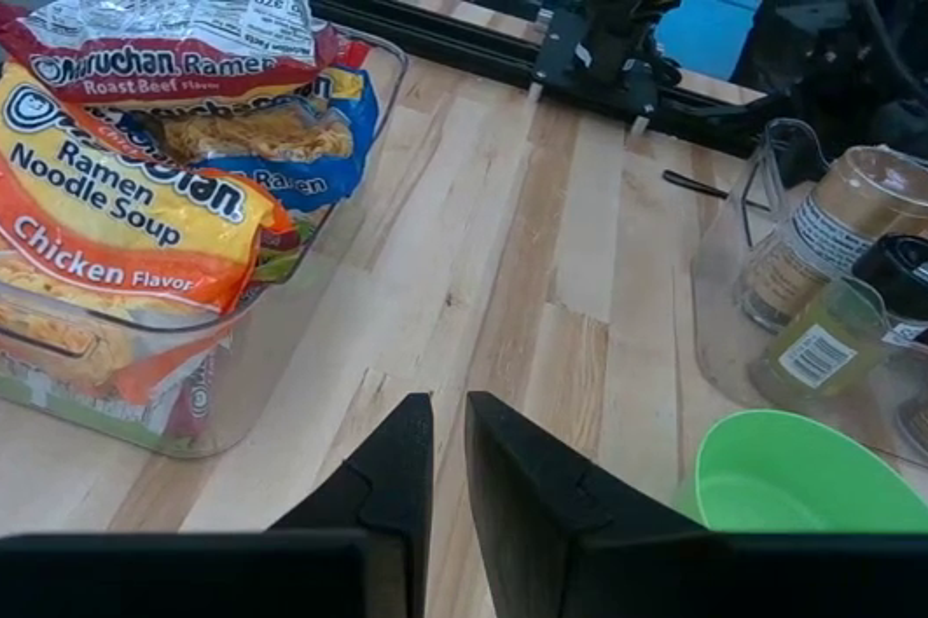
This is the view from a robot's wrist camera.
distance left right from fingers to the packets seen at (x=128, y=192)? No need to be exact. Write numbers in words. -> Left by one hundred seventeen millimetres
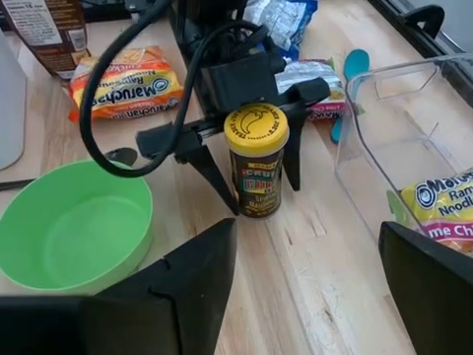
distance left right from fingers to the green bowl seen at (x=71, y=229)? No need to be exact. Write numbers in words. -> Left by two hundred seven millimetres
